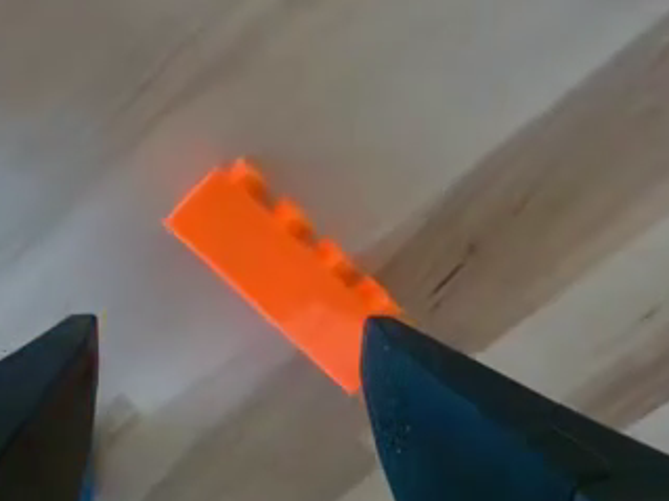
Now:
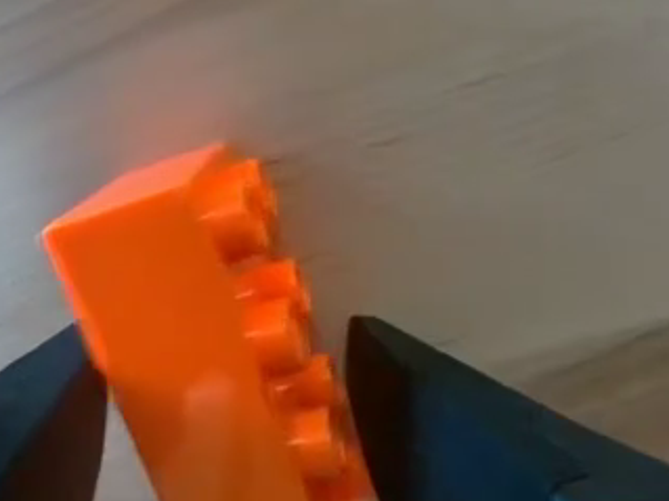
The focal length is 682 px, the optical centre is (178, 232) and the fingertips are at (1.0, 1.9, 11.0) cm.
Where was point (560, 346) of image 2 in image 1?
[423, 207]
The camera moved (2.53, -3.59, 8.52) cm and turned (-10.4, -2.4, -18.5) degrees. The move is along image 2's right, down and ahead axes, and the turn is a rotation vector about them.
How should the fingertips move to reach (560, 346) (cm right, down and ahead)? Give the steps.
In image 1: (423, 207)
Lens distortion: small
With the camera's turn undone = (423, 207) rotated by (10.4, 2.4, 18.5) degrees = (474, 169)
Parallax in y = 169 - 346 = -177 px
Pixels from centre = 169 - 232 = -63 px
Depth = (focal length × move down - pixels from centre × move ahead) / parallax = (682 × (-3.59) - (-63) × 8.52) / (-177) = (-2448.38 - (-536.76)) / (-177) = -1911.62 / (-177) = 10.8 cm
Right of the camera = (x - centre x) × depth / focal length = (560 - 178) × 10.8 / 682 = 6.0 cm
Down from the camera = (y - centre y) × depth / focal length = (346 - 232) × 10.8 / 682 = 1.8 cm
Offset = (right, down, depth) - fingertips = (6.0, 1.8, 10.8) - (1.0, 1.9, 11.0) = (5.0, -0.1, -0.2) cm
Between the fingers? no
